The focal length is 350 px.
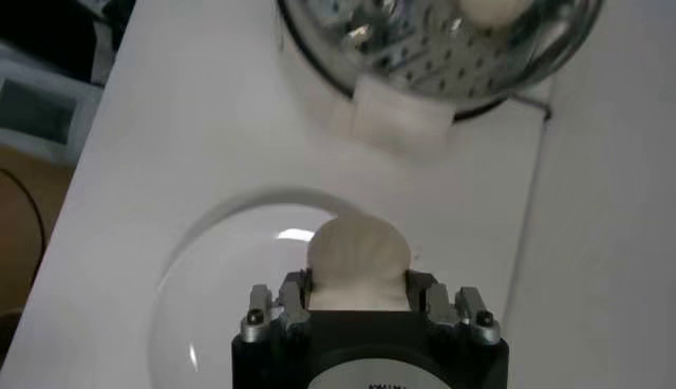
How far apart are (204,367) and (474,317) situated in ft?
1.19

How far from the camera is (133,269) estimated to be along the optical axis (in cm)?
39.8

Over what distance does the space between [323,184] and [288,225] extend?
67 millimetres

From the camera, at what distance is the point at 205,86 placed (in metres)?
0.42

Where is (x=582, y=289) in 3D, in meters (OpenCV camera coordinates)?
(0.339, 0.131, 0.483)

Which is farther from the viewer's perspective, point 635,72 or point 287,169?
point 635,72

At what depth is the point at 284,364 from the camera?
0.14 metres

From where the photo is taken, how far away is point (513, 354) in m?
0.47

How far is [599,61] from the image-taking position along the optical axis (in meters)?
0.50

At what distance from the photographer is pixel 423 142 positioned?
0.46 meters

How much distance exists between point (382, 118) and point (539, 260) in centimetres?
29.1

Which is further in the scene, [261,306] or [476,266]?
[476,266]

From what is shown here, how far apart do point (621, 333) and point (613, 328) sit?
1.5cm

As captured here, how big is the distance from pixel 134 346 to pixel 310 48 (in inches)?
16.12

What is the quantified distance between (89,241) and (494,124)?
528mm

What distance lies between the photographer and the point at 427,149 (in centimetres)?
45.7

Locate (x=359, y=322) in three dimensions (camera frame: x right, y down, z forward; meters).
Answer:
(0.008, 0.057, 0.157)

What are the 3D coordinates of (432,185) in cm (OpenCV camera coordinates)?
(11.9, -1.4, 45.6)

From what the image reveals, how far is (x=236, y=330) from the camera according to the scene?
40.8 cm

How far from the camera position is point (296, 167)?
43.0 cm

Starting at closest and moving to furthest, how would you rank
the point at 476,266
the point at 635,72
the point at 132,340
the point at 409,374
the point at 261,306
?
the point at 409,374
the point at 261,306
the point at 132,340
the point at 476,266
the point at 635,72

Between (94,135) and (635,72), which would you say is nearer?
(94,135)

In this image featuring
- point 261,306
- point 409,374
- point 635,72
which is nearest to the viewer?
point 409,374
